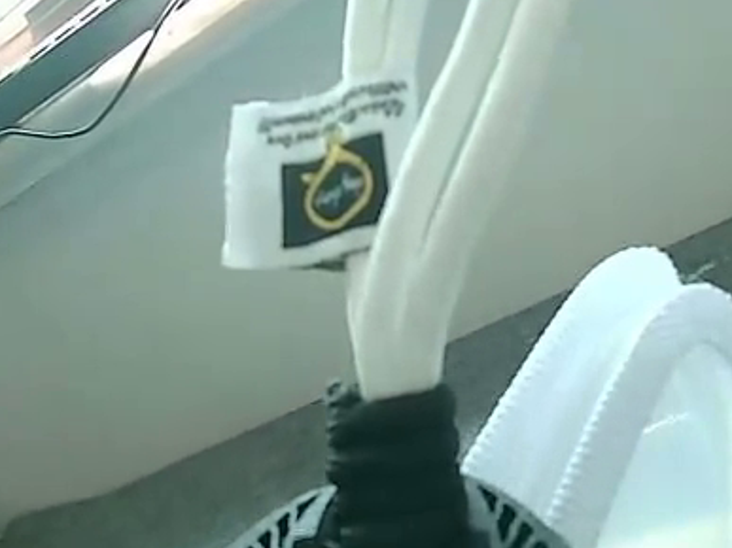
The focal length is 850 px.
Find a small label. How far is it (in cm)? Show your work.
Pixel: (311, 161)
Opposite edges: (319, 97), (319, 265)
Span in pixels = 265 - 97 = 168 px
True span ~ 2.4 cm
Distance from the camera = focal length * true span / span in pixels = 850 * 2.4 / 168 = 12.1 cm
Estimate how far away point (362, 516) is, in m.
0.114
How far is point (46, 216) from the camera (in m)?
0.669
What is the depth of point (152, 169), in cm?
64.4
